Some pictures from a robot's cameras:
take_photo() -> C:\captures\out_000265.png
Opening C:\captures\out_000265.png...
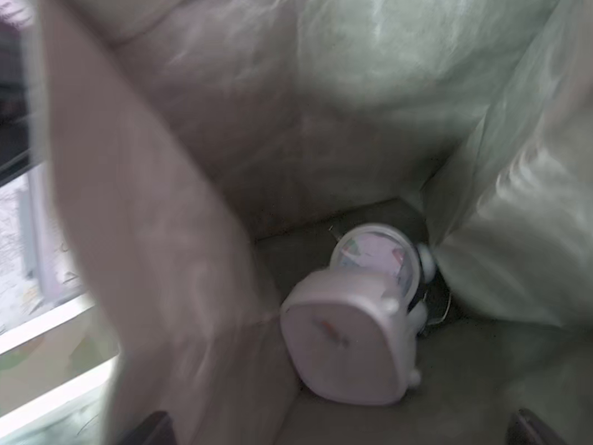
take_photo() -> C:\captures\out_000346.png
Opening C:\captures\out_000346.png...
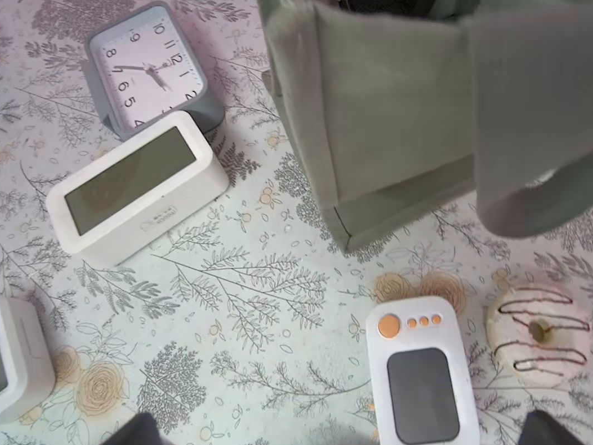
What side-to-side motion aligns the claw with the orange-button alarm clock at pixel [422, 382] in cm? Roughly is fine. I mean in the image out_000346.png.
5 to the right
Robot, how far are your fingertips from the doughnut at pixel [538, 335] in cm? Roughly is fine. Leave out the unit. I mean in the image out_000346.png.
23
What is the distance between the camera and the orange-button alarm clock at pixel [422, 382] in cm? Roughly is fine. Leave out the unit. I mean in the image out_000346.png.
26
